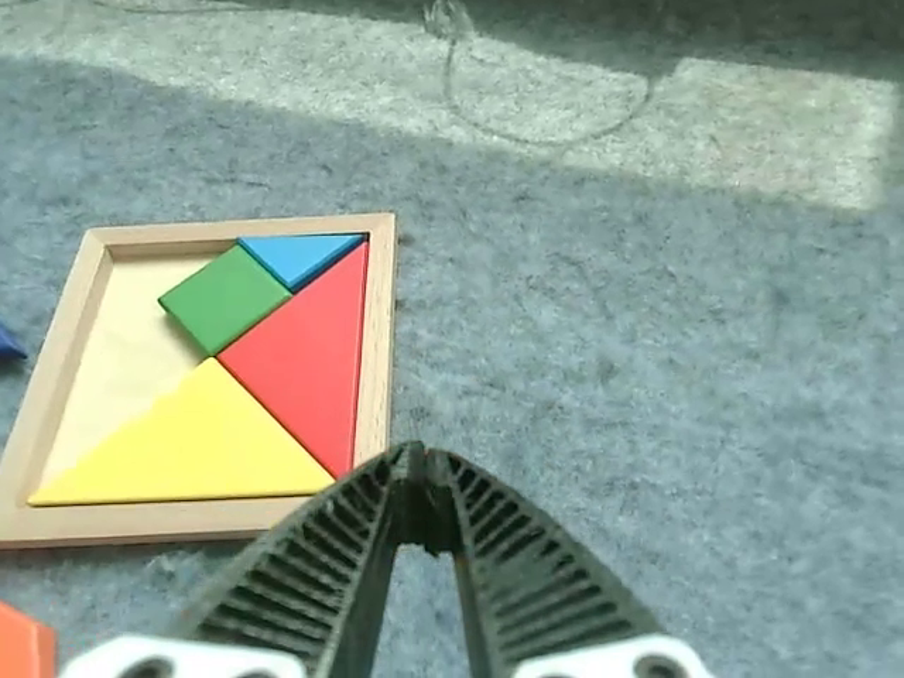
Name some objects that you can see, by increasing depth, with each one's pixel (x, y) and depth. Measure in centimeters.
- yellow triangle block: [208, 438], 19.8 cm
- wooden puzzle tray: [198, 380], 21.0 cm
- red triangle block: [301, 362], 21.1 cm
- blue triangle block: [9, 348], 21.9 cm
- green square block: [221, 301], 22.5 cm
- blue triangle block: [294, 262], 23.4 cm

